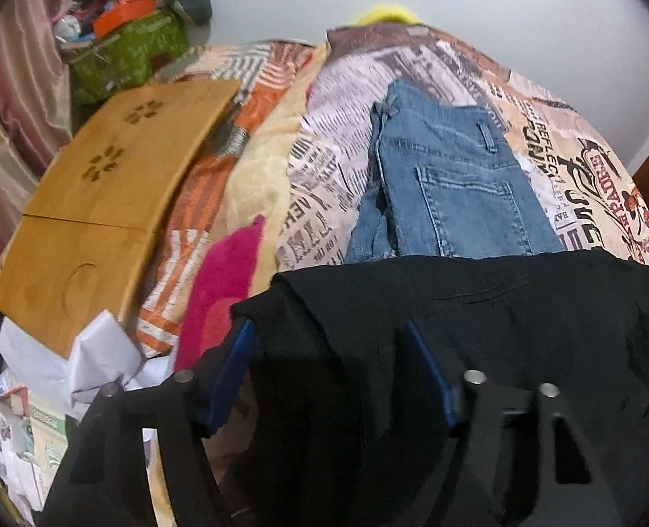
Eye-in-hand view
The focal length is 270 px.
the surface at <274, 59> range from camera - 53.9 centimeters
the surface at <428, 36> range from camera - 35.9 centimeters
the surface at <435, 197> range from camera - 24.1 centimeters
